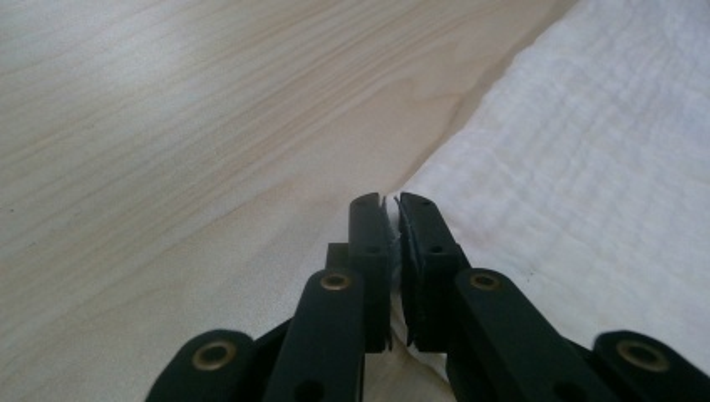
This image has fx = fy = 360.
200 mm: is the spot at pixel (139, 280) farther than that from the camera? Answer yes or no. No.
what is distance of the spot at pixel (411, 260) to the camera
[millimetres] 82 mm.
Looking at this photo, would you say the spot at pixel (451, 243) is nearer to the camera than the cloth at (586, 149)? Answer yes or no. Yes.
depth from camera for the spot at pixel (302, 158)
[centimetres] 13.3 cm.
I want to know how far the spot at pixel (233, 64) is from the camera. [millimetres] 152 mm.
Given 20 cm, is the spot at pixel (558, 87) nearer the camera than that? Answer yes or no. Yes.
